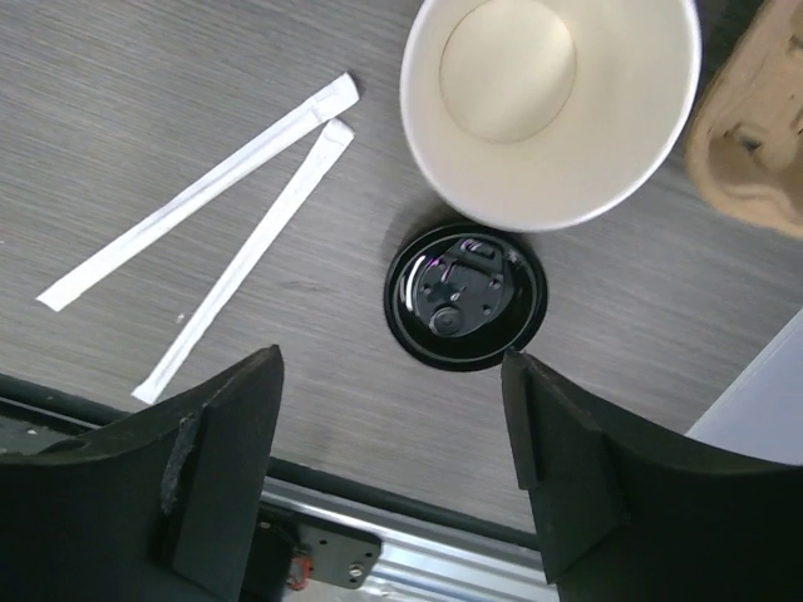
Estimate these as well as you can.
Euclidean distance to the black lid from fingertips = 0.140 meters
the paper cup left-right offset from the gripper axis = 0.069 meters right
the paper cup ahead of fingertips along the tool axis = 0.137 meters
